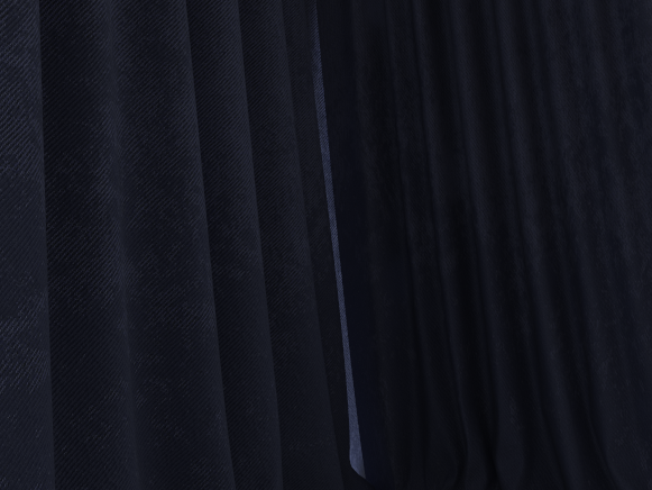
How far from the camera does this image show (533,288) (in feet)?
5.94

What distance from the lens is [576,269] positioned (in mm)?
1824

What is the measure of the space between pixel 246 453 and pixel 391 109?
0.78m

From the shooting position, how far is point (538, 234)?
1813mm

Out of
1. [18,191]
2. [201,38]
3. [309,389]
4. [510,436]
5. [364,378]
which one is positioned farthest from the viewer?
[364,378]

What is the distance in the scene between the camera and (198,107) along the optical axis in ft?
4.86

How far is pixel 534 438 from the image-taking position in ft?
6.28

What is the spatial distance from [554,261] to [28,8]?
1.15m

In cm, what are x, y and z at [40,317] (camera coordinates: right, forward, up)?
(-30, 107, -7)

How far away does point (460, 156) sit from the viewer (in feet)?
6.38

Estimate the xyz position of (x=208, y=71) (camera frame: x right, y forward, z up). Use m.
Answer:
(-0.18, 1.48, 0.26)

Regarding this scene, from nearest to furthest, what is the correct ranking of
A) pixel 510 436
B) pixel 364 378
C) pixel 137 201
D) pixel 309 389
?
pixel 137 201 → pixel 309 389 → pixel 510 436 → pixel 364 378

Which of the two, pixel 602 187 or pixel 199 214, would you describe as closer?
pixel 199 214

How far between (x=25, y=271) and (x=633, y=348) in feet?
3.84

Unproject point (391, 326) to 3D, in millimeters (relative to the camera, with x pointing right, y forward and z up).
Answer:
(127, 1967, -157)

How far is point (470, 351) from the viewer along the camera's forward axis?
1.93 meters

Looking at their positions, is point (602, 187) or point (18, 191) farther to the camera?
point (602, 187)

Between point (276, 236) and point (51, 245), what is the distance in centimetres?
55

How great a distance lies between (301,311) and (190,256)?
1.33ft

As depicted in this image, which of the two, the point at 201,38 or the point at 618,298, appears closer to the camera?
the point at 201,38

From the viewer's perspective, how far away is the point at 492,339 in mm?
1844

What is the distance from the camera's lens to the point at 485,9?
6.23 ft

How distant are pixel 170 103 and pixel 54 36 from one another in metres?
0.19
